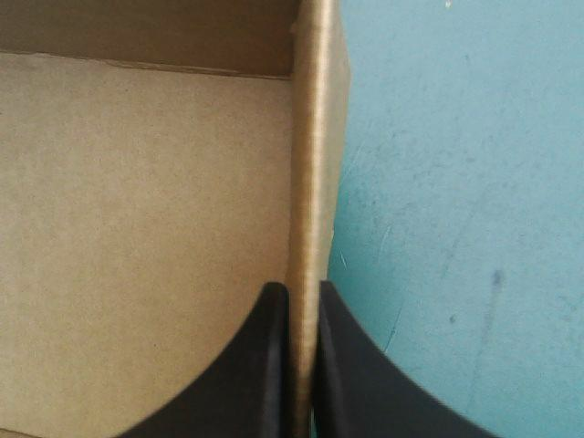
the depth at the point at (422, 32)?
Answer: ~30.9 cm.
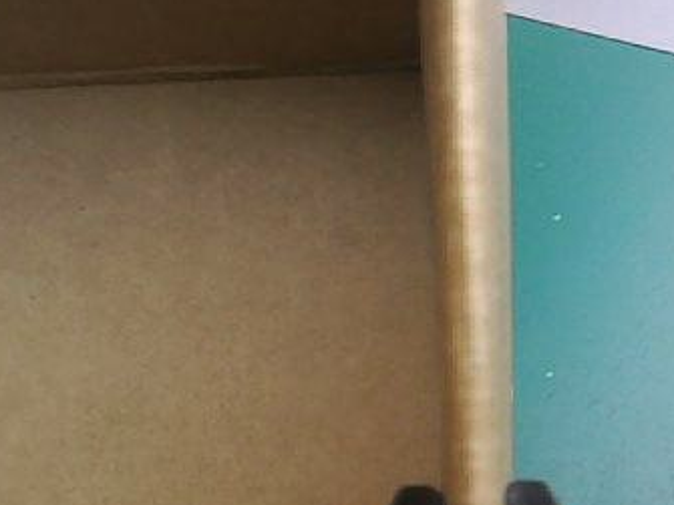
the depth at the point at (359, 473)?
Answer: ~18.7 cm.
